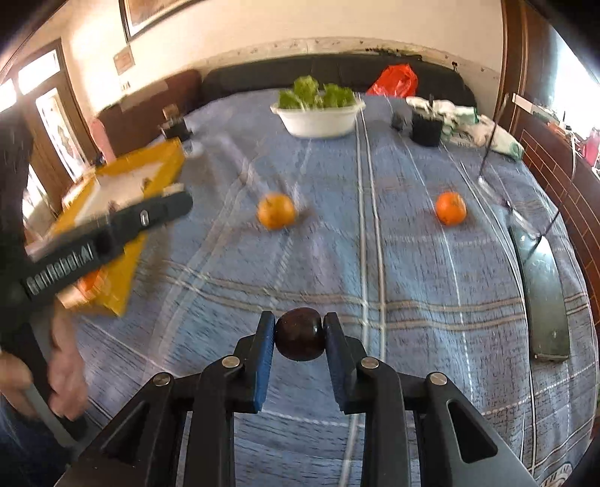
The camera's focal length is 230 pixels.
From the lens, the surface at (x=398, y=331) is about 5.8 in away.
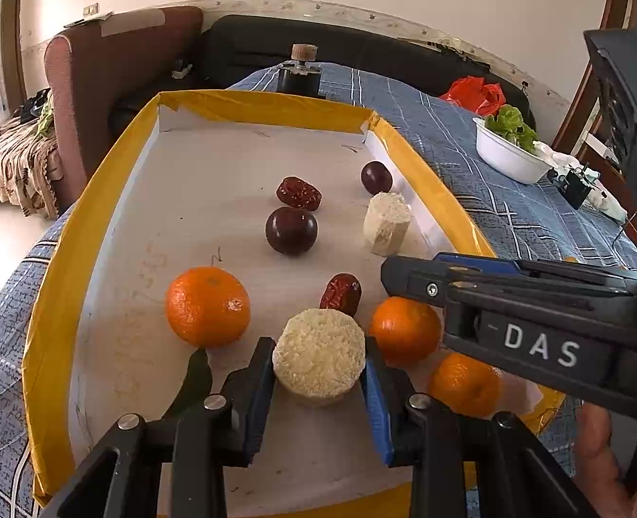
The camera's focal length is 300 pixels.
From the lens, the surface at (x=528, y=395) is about 4.6 in away.
